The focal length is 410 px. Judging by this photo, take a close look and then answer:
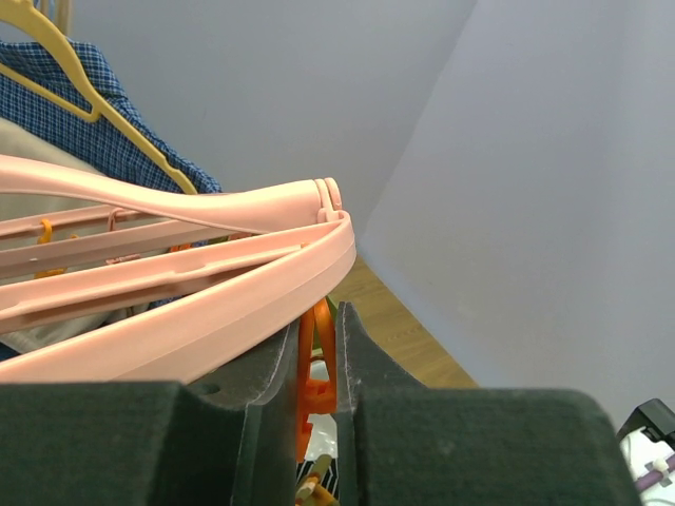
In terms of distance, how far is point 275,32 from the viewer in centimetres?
67.8

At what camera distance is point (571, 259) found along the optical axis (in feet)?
2.659

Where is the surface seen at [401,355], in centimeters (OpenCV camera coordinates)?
(13.6, 21.7, 91.6)

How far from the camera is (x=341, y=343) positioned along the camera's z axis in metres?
0.101

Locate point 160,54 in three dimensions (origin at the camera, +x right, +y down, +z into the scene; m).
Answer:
(-0.264, -0.300, 0.601)

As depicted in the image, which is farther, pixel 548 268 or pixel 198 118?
pixel 548 268

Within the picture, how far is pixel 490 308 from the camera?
0.943 m

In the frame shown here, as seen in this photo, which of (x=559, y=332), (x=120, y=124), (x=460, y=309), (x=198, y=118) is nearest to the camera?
(x=120, y=124)

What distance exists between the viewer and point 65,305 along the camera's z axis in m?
0.110

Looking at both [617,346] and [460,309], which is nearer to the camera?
[617,346]

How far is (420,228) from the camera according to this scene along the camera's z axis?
3.519 feet

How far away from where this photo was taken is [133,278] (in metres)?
0.120

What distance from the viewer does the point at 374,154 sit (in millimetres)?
1013

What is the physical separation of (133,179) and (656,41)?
2.746 ft

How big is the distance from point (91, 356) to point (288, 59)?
73.9 cm

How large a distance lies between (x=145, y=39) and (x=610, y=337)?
3.054 feet

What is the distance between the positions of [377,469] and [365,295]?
1.022 m
